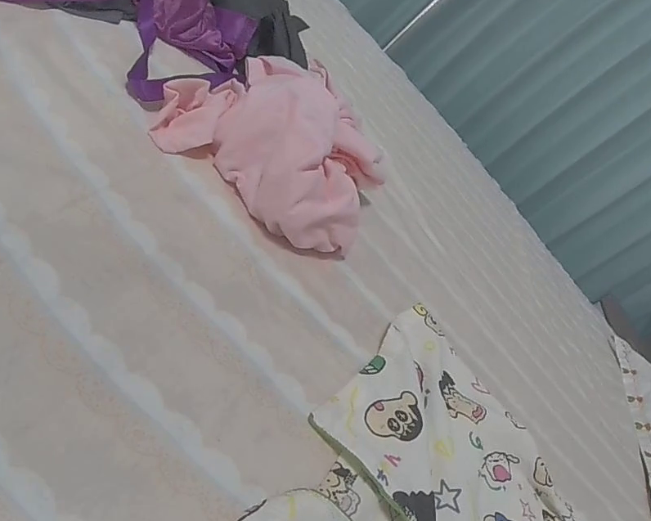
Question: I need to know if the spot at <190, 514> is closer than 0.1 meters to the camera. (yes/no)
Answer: no

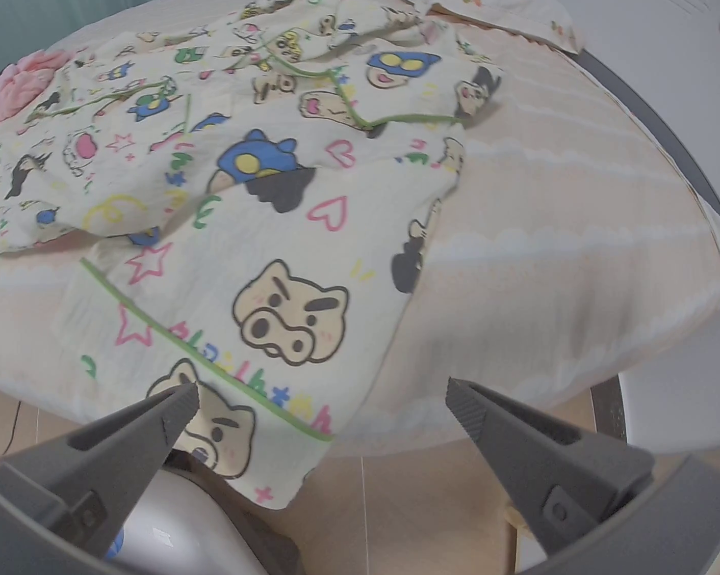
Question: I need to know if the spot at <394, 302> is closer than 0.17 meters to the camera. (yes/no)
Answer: yes

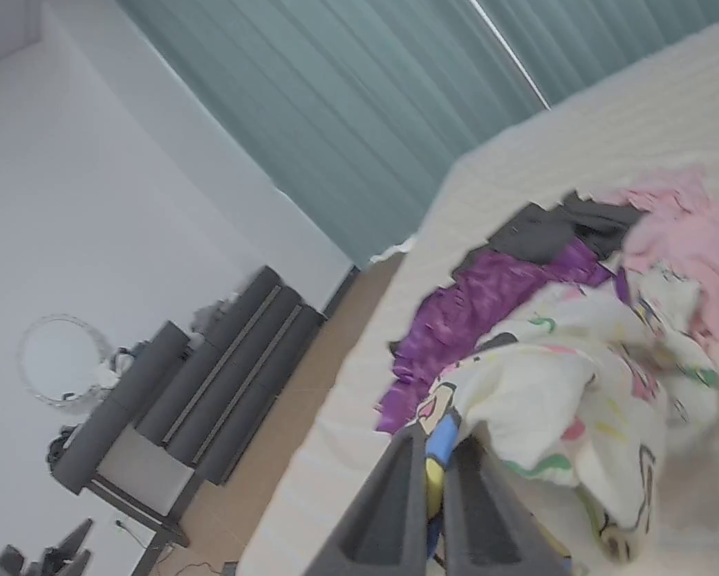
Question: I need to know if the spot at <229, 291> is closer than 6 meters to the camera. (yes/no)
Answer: yes

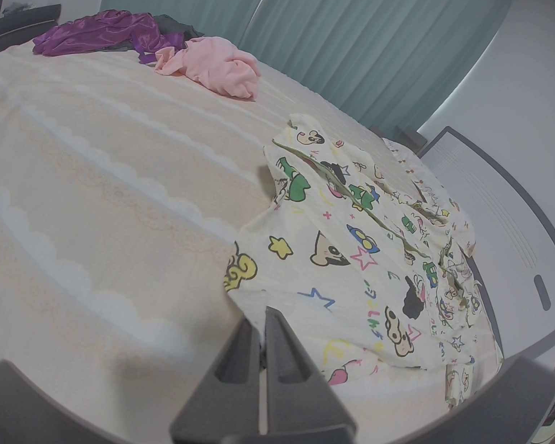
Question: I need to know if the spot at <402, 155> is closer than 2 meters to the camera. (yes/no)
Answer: yes

